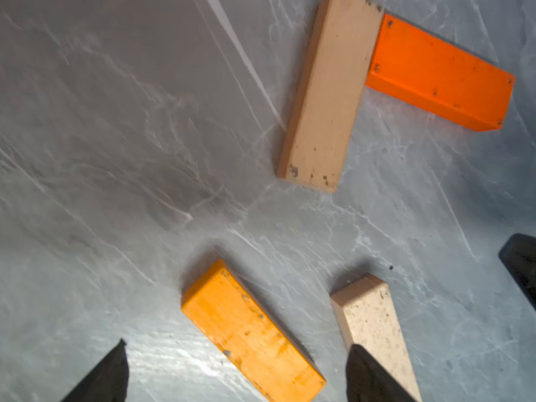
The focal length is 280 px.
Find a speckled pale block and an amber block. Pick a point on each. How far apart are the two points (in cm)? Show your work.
Speckled pale block: at (373, 330), depth: about 15.3 cm
Amber block: at (250, 337), depth: about 14.0 cm
Gap across the image: about 6.8 cm
Depth gap = 15.3 - 14.0 = 1.3 cm
Straight-line distance = sqrt(gap across the image^2 + depth gap^2) = sqrt(6.8^2 + 1.3^2) = 6.9 cm
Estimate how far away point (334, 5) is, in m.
0.132
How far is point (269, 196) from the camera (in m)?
0.148
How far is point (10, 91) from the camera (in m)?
0.122
